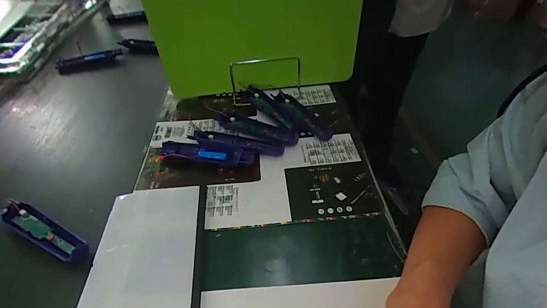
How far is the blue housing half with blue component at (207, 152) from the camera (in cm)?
51.2
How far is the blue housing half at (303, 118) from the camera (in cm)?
58.5
